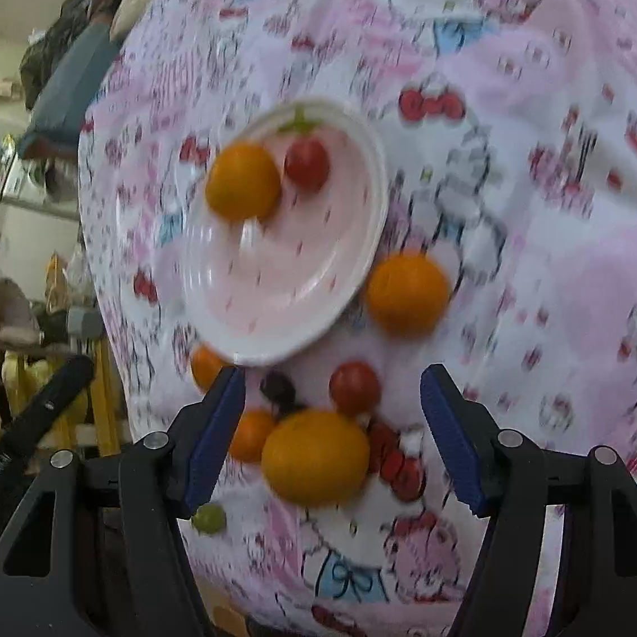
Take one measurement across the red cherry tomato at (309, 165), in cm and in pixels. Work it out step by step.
True span: about 3.3 cm
Edge pixels: (283, 165), (330, 165)
Apparent span = 330 - 283 = 47 px
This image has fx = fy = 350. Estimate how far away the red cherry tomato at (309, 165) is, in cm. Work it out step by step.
Depth = focal length * true span / apparent span = 350 * 3.3 / 47 = 24.6 cm
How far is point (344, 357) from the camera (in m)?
0.208
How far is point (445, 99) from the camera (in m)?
0.181
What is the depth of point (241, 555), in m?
0.207
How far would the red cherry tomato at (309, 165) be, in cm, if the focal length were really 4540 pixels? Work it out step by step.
Depth = focal length * true span / apparent span = 4540 * 3.3 / 47 = 318.8 cm
